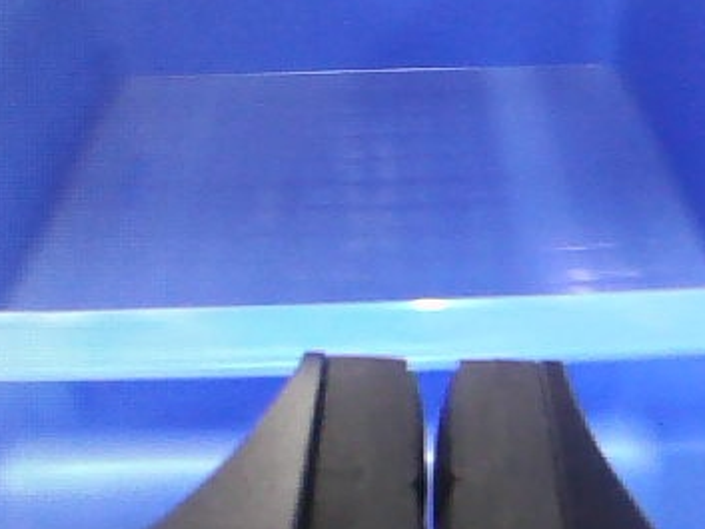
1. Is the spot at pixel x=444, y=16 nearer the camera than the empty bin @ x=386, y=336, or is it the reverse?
the empty bin @ x=386, y=336
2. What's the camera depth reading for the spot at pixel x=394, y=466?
0.095 metres
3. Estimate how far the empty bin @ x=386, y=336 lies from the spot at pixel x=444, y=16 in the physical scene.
0.404 metres
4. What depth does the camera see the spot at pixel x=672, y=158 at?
0.444 metres
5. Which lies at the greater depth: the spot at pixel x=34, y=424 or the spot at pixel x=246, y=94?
the spot at pixel x=246, y=94
